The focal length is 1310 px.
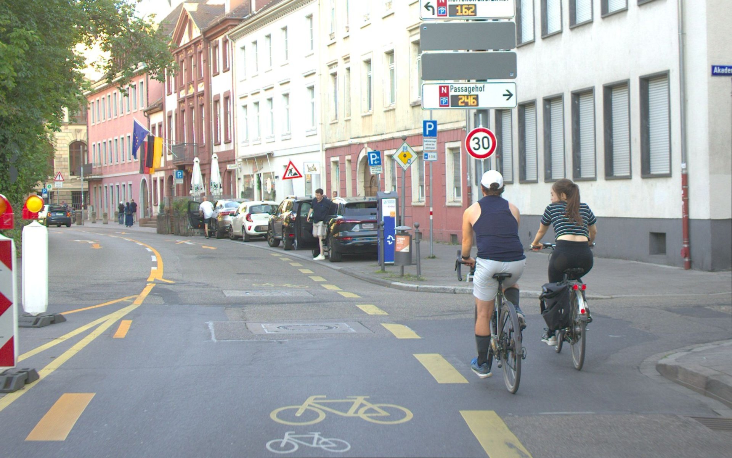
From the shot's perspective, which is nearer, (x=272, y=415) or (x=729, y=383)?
(x=272, y=415)

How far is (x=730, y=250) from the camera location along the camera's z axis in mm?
23706

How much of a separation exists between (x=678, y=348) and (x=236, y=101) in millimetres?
59370

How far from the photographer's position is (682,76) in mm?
24991

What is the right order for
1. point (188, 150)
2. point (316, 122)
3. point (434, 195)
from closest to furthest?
point (434, 195) → point (316, 122) → point (188, 150)

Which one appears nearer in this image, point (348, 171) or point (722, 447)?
point (722, 447)

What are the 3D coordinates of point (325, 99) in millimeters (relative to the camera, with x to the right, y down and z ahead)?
(-1684, -5392, 56881)

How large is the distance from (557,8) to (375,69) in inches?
679

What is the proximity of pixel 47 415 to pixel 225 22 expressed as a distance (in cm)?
6729

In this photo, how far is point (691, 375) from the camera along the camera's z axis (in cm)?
1072

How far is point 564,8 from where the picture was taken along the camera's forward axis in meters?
31.4

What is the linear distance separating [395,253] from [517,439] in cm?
2146

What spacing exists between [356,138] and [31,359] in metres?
39.8

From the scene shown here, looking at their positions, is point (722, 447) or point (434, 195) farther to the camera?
point (434, 195)

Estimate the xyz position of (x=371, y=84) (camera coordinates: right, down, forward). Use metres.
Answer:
(0.30, -5.17, 48.69)

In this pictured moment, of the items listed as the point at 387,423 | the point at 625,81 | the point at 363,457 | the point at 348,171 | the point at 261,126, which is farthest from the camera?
the point at 261,126

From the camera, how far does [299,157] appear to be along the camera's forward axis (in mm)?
60306

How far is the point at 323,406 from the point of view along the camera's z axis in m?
9.77

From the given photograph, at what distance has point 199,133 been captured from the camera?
3124 inches

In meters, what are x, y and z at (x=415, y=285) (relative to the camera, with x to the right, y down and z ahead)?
(0.94, 1.10, 23.71)

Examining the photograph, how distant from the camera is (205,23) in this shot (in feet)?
255

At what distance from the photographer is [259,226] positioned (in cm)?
4776

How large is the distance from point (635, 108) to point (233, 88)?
46.9 meters
